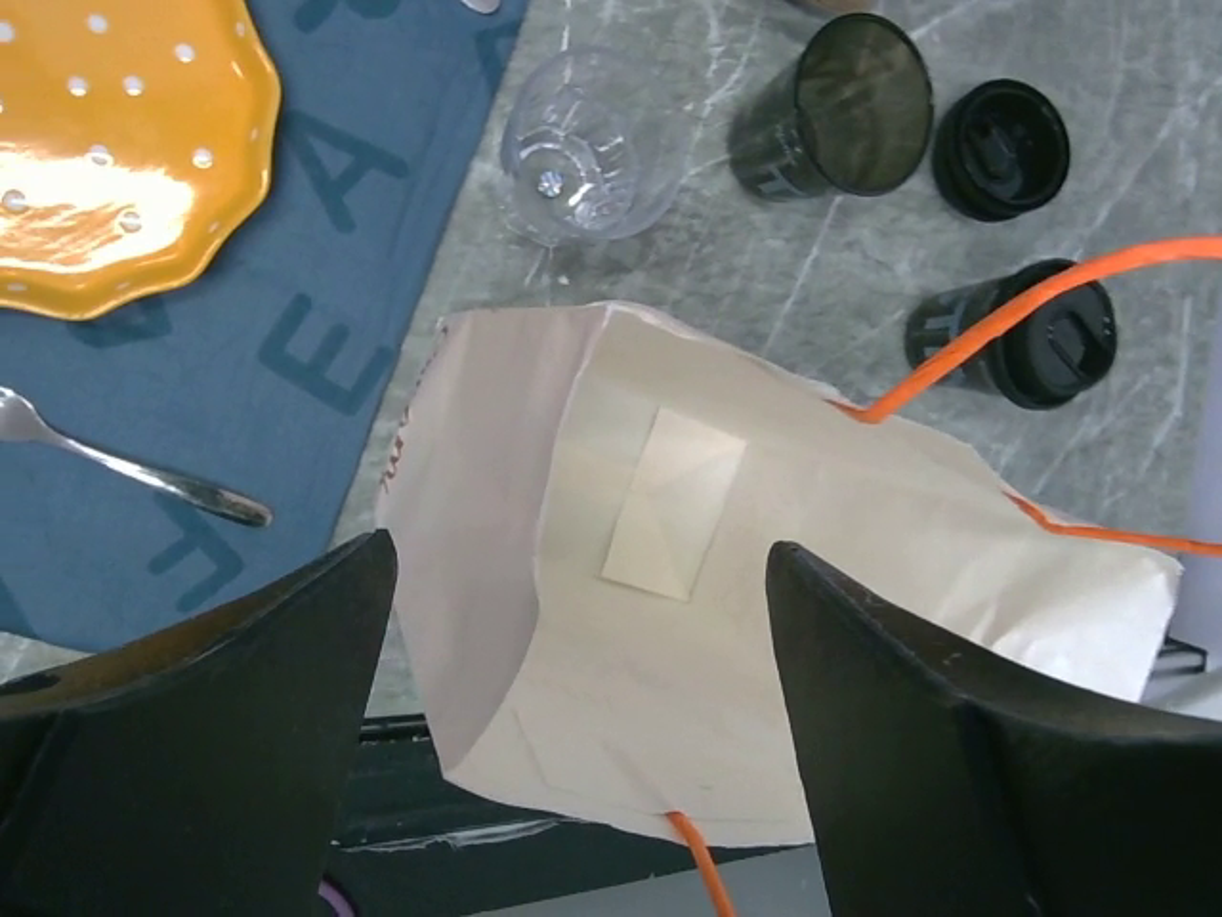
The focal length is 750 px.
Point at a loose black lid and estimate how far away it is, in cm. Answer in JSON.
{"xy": [1003, 149], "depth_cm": 50.8}
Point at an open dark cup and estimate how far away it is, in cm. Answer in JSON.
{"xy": [839, 106], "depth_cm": 44.2}
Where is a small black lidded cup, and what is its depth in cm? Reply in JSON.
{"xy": [1033, 344], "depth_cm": 42.1}
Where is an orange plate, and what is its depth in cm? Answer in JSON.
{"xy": [113, 165], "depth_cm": 33.6}
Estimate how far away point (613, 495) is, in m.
0.46
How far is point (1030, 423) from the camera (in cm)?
57.5
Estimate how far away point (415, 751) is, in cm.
43.2
